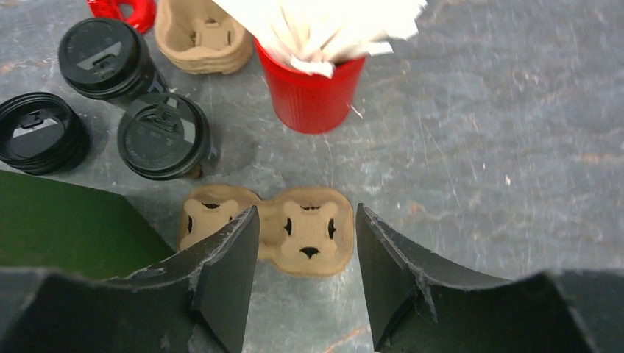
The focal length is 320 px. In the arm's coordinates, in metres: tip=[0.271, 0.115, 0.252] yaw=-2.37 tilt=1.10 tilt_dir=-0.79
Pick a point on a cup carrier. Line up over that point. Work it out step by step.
Cup carrier: at (308, 229)
Spot straight below the gripper: (312, 231)
Gap right in the picture ≈ -0.004 m
Gap up in the picture ≈ 0.001 m
Picture right, in the arm's axes = (cos(yaw), sin(yaw)) = (cos(-2.37), sin(-2.37)) = (-0.717, -0.697)
Picture up, in the arm's axes = (-sin(yaw), cos(yaw)) = (0.697, -0.717)
Move = gap right × picture right + gap up × picture up = -0.004 × (-0.717, -0.697) + 0.001 × (0.697, -0.717) = (0.004, 0.002) m
Target = tip + move = (0.271, 0.115) + (0.004, 0.002) = (0.275, 0.117) m
Length of the move = √(0.004² + 0.002²) = 0.004 m
Lined up to begin with (within 0.02 m)? 0.004 < 0.02, so yes
